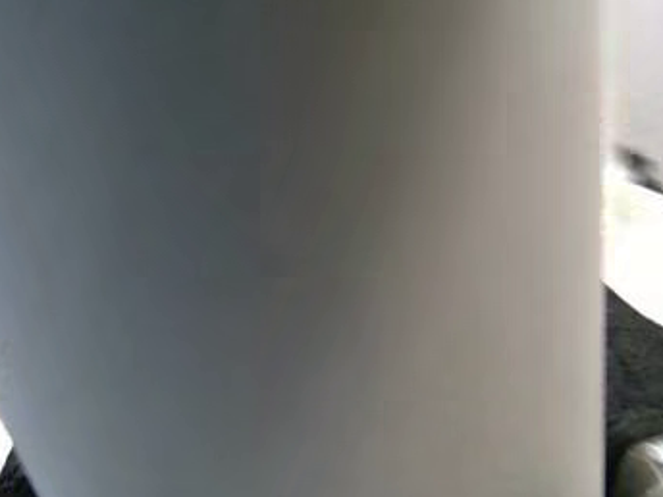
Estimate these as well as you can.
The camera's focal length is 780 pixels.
Depth estimate for pixel <635, 407>, please. Measure in cm. Leave out the unit.
Answer:
7.2
Please tell me the depth of the leg at pixel <224, 172> as seen from the camera. Measure in cm. Leave out the unit.
Answer:
4.4
the depth at pixel <60, 178> (cm)? Leave out the unit.
Answer:
4.4
Depth reading at pixel <130, 35> (cm)? Leave out the unit.
Answer:
4.0
